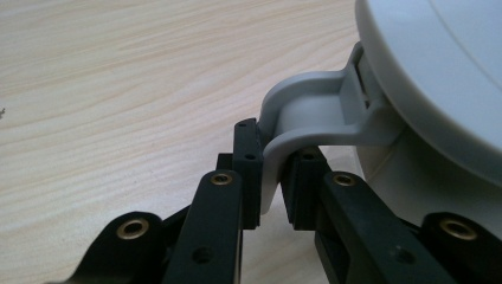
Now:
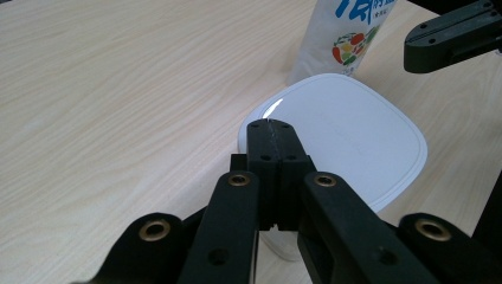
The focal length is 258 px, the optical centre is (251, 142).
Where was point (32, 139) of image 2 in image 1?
[195, 102]
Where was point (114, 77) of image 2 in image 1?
[299, 48]
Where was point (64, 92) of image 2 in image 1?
[238, 53]
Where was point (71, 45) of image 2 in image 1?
out of view
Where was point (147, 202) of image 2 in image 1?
hidden
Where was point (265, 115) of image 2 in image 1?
moved
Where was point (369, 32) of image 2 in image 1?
out of view
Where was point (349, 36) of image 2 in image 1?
out of view
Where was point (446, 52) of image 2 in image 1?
moved
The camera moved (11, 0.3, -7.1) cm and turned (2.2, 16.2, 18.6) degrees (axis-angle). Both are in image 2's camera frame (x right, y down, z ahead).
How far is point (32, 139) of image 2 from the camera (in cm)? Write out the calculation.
Match in image 1: (195, 102)
Lens distortion: small
With the camera's turn undone = (195, 102) rotated by (-2.2, -16.2, -18.6) degrees = (103, 143)
Disparity in x = 103 - 32 = 71 px
Pixels from centre = 103 - 251 = -148 px
Depth = (focal length · move right - pixels from centre · move ahead) / disparity = (258 · 11 - (-148) · (-7.1)) / 71 = (2838 - 1050.8) / 71 = 1787.2 / 71 = 25.2 cm
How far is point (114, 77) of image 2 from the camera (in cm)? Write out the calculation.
Match in image 1: (299, 48)
Lens distortion: small
With the camera's turn undone = (299, 48) rotated by (-2.2, -16.2, -18.6) degrees = (196, 60)
Disparity in x = 196 - 114 = 82 px
Pixels from centre = 196 - 251 = -55 px
Depth = (focal length · move right - pixels from centre · move ahead) / disparity = (258 · 11 - (-55) · (-7.1)) / 82 = (2838 - 390.5) / 82 = 2447.5 / 82 = 29.8 cm
